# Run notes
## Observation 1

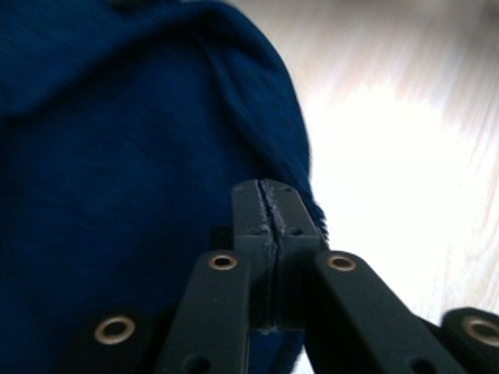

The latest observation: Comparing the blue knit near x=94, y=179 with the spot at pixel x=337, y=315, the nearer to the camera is the spot at pixel x=337, y=315.
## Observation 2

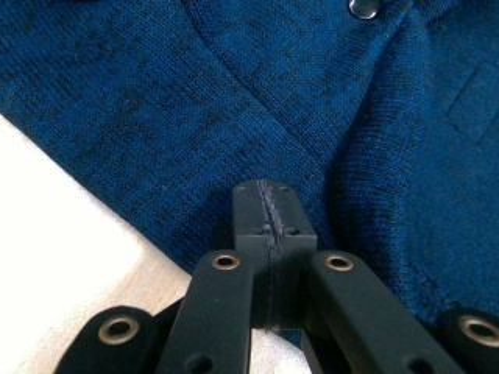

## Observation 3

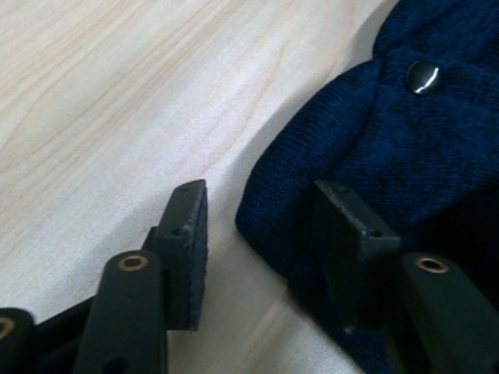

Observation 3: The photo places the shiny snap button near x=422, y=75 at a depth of 4.7 in.
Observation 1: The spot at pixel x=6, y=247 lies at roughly 4.0 in from the camera.
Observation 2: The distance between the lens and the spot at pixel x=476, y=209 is 5.4 in.
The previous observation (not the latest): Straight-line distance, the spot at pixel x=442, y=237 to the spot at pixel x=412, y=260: 0.7 in.
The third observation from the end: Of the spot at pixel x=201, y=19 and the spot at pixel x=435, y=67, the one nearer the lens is the spot at pixel x=201, y=19.
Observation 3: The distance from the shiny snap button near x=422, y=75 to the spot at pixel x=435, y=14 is 1.0 in.
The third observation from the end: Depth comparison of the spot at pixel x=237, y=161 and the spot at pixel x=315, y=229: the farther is the spot at pixel x=237, y=161.
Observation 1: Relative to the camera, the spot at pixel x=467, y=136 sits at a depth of 7.4 in.
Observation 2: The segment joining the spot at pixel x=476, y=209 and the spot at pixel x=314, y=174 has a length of 3.1 in.
